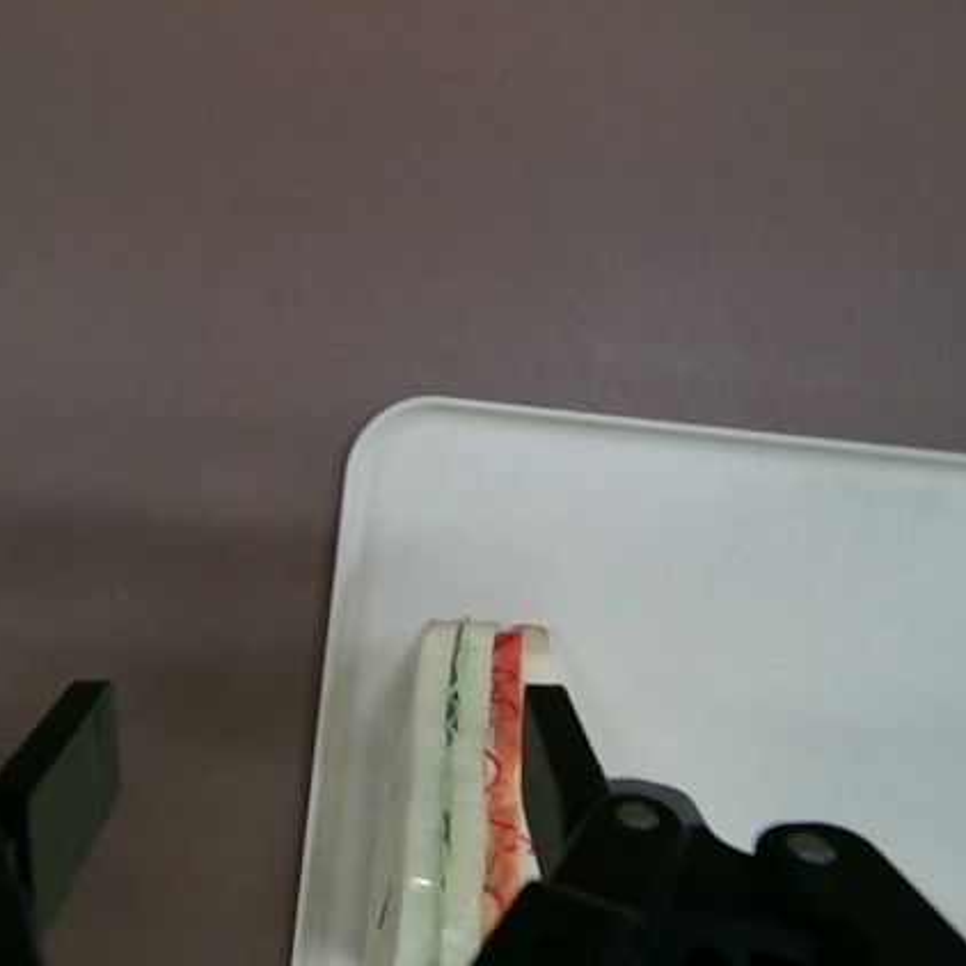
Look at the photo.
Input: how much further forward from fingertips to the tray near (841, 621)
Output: The forward offset of the tray near (841, 621) from the gripper's fingertips along the gripper's pointing direction is 179mm.
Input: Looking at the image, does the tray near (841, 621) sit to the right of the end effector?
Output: yes
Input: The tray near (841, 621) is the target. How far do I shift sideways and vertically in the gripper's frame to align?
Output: The in-plane displacement from the gripper axis to the tray near (841, 621) amounts to 192mm right and 55mm down.
